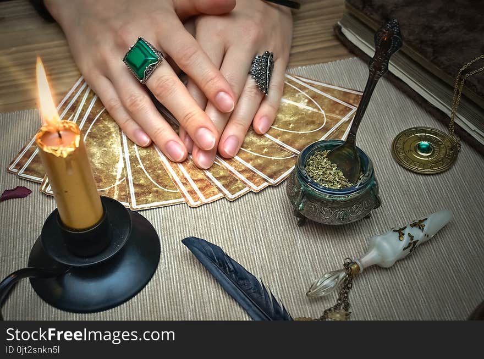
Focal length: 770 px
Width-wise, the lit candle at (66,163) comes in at 2.3 centimeters.
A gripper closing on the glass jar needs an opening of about 6.1 centimeters.
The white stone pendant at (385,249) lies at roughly 49.4 centimeters from the camera.
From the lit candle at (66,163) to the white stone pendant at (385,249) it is 21.3 centimeters.
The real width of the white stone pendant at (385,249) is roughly 2.0 centimeters.
